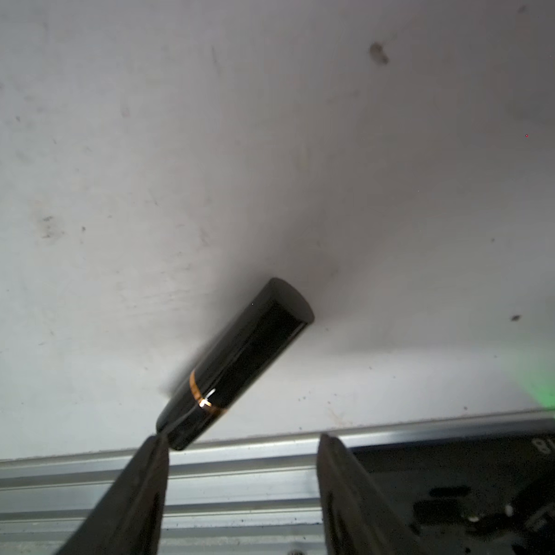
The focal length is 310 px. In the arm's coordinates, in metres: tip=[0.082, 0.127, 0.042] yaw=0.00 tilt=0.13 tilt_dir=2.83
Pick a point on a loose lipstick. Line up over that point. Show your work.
Loose lipstick: pixel (235, 361)
Where the gripper would land: (246, 401)
Offset right in the picture ~ -0.004 m
Offset up in the picture ~ 0.016 m
Picture right, in the arm's axes = (cos(yaw), sin(yaw)) = (cos(0.00), sin(0.00)) = (1.000, 0.000)
Picture up, in the arm's axes = (-sin(yaw), cos(yaw)) = (0.000, 1.000)
Move = offset right * picture right + offset up * picture up = -0.004 * (1.000, 0.000) + 0.016 * (0.000, 1.000) = (-0.004, 0.016) m
Goal = tip + move = (0.082, 0.127) + (-0.004, 0.016) = (0.078, 0.143) m
Length of the move = sqrt((-0.004)**2 + 0.016**2) = 0.016 m
Lined up to begin with (within 0.02 m)? 0.016 < 0.02, so yes
